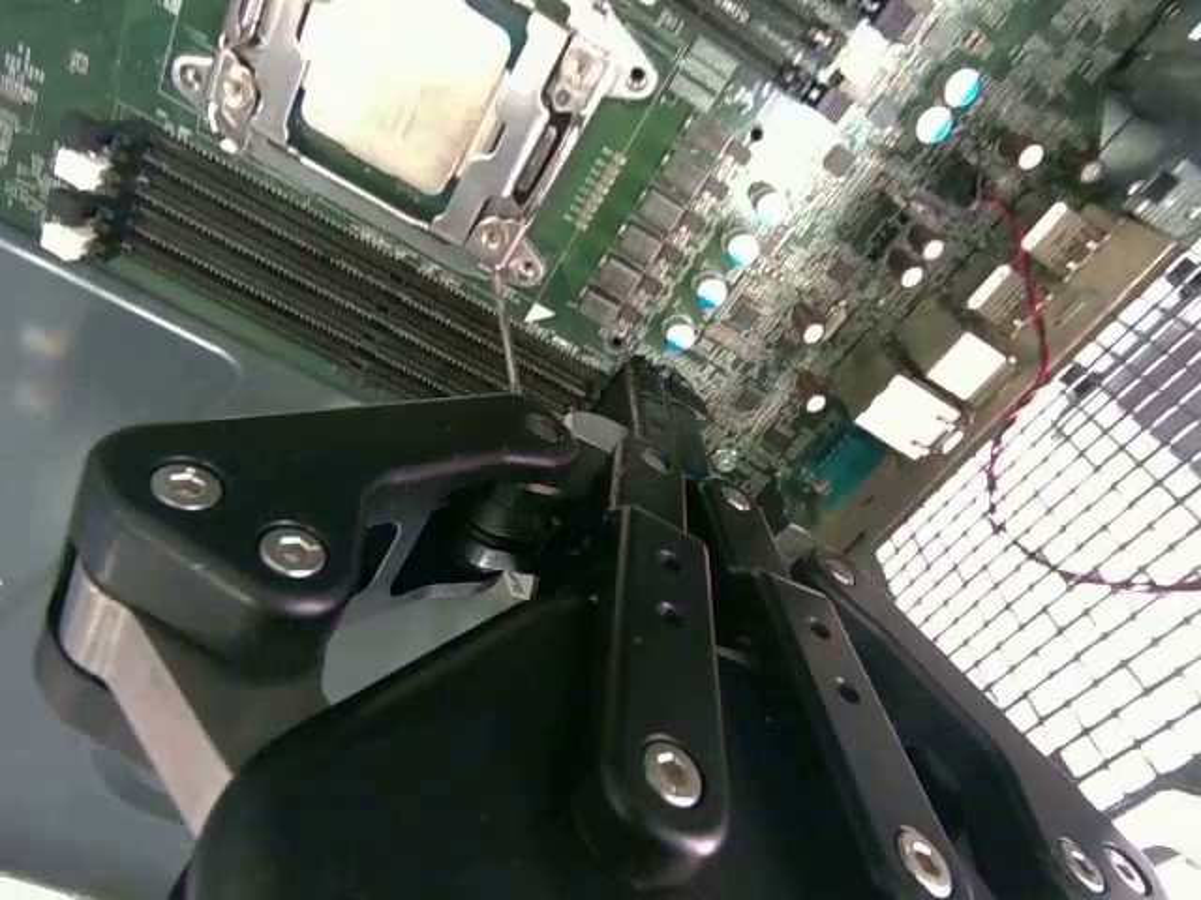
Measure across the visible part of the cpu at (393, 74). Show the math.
Actual size ≈ 4.4 cm
Opposite edges: (305, 33), (484, 117)
Size in the image = √((484 − 305)² + (117 − 33)²) = 198 px
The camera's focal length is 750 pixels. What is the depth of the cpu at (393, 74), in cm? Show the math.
Depth = focal length × actual size / size in the image = 750 × 4.4 / 198 = 16.7 cm
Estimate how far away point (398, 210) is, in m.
0.194
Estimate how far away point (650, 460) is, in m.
0.121
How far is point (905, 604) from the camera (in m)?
0.184
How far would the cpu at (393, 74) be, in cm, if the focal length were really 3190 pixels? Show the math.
Depth = focal length × actual size / size in the image = 3190 × 4.4 / 198 = 70.9 cm
